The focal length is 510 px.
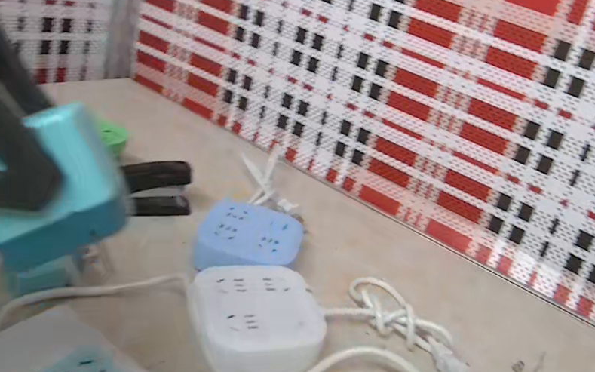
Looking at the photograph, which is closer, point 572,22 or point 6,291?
point 6,291

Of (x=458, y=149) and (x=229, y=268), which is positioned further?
(x=458, y=149)

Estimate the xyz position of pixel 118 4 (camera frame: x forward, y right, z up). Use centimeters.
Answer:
(89.7, -29.7, 29.3)

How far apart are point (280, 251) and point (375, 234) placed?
0.591 feet

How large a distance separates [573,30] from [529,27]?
0.053 metres

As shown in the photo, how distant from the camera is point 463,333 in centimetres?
50.3

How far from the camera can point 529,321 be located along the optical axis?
1.794ft

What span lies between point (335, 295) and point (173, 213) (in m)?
0.193

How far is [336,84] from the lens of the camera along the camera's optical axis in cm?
75.9

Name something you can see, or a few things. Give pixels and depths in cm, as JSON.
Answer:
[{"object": "floor", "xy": [542, 358], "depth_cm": 49.5}]

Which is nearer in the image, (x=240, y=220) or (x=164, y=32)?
(x=240, y=220)

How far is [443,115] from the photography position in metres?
0.679

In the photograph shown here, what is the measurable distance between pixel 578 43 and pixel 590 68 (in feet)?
0.103

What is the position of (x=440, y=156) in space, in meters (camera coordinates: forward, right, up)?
(0.696, 0.207, 0.040)

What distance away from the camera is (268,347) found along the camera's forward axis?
0.389 metres

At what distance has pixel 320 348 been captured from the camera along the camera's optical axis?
1.344 feet

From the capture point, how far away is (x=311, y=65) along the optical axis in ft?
2.542

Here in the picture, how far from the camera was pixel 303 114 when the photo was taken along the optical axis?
0.806 metres
